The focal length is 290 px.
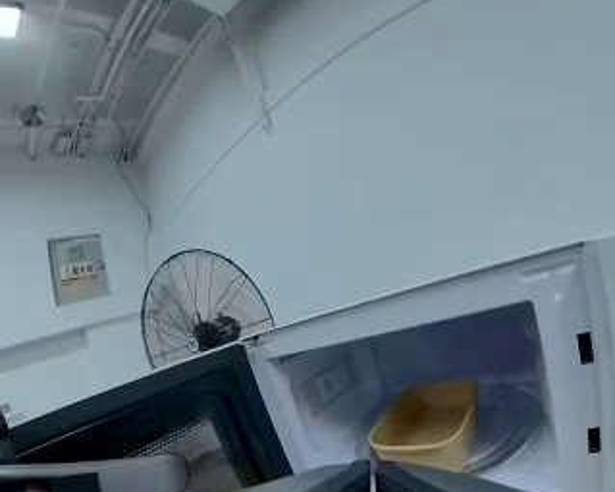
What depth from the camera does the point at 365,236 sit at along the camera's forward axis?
1304 millimetres

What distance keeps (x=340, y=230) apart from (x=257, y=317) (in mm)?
551

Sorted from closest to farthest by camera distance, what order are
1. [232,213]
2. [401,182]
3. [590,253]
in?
[590,253], [401,182], [232,213]

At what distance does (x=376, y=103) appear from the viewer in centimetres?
131.5

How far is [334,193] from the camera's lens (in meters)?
1.447

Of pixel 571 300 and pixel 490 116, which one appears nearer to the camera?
pixel 571 300

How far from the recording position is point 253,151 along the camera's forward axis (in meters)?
1.928

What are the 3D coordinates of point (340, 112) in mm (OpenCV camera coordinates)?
(142, -664, 1463)

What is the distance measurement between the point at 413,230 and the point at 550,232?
51.9 cm

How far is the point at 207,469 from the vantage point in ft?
0.844

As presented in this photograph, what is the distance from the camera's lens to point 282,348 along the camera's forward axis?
0.320 meters

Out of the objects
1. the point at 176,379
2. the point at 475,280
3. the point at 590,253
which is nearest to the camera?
the point at 590,253

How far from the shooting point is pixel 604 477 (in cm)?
10.8

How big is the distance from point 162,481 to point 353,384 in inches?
15.55

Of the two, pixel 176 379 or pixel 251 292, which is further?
pixel 251 292

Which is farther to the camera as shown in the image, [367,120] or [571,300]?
[367,120]

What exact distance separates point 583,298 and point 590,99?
106.8 centimetres

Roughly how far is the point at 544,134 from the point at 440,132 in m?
0.390

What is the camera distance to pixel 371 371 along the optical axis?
1.695 ft

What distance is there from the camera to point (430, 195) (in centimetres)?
110.3

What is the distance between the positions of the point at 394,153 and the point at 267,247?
0.898 metres

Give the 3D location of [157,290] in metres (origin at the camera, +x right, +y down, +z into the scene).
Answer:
(-0.776, 0.195, 1.472)

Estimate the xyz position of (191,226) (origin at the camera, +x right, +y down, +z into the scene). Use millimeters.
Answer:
(-946, -178, 2462)
